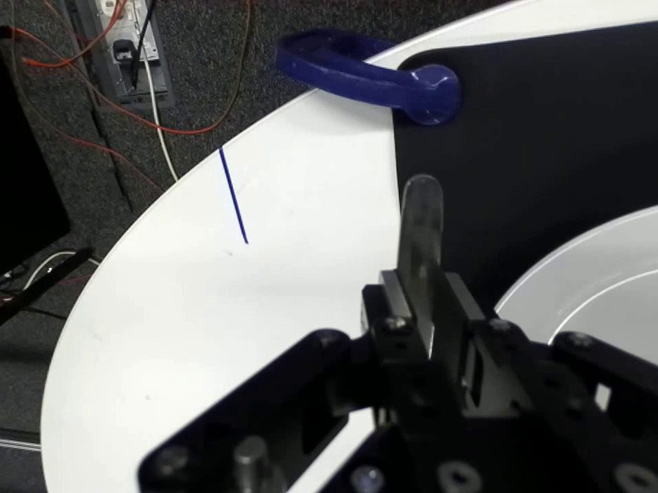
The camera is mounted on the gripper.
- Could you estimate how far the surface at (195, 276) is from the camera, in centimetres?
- about 34 cm
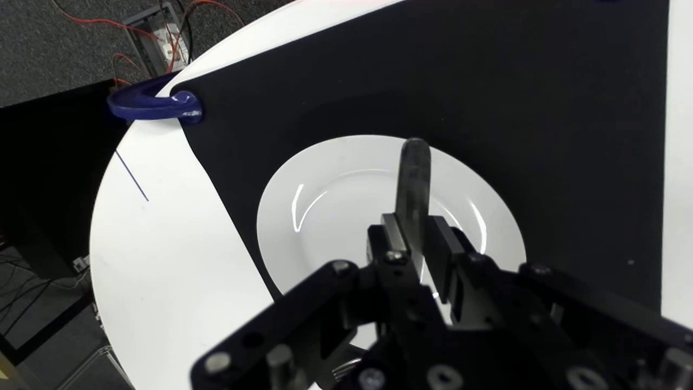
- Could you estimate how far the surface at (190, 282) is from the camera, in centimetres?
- about 49 cm
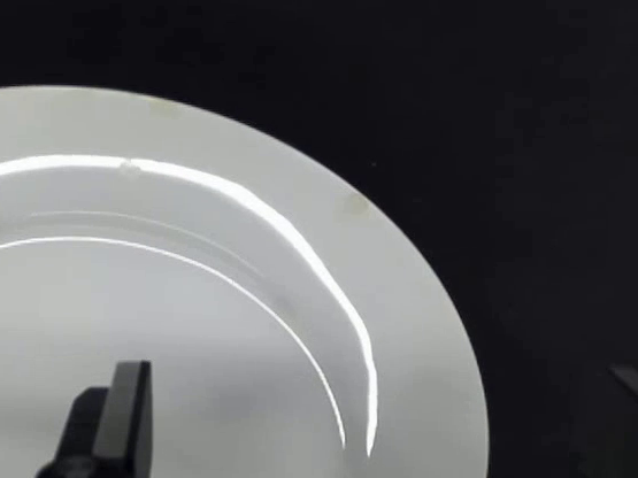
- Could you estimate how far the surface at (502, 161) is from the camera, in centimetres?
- about 23 cm
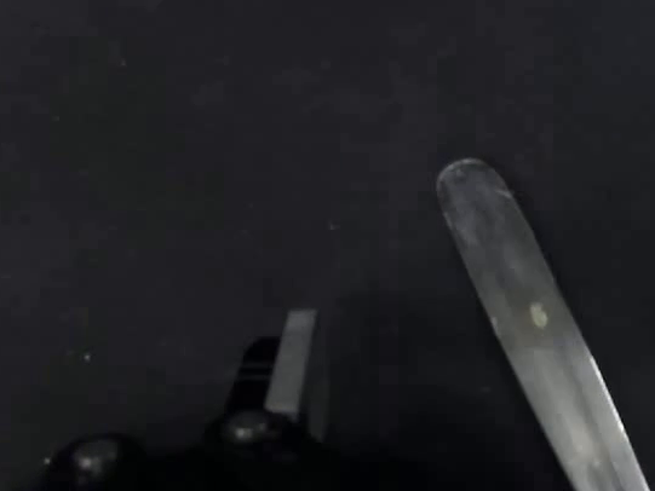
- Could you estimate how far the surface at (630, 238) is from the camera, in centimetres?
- about 15 cm
